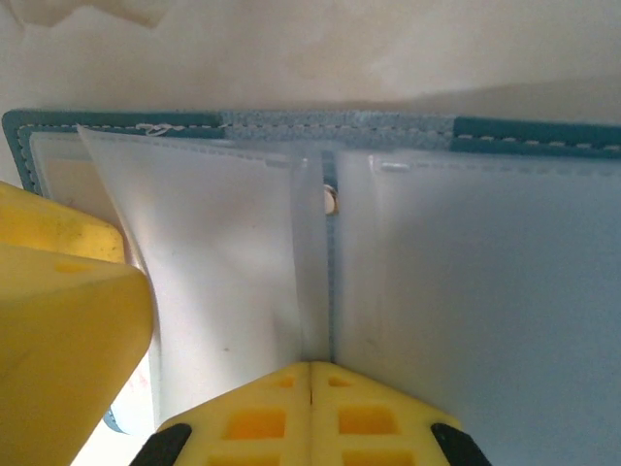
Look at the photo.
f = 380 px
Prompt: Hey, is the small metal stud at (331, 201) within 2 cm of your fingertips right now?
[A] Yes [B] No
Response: B

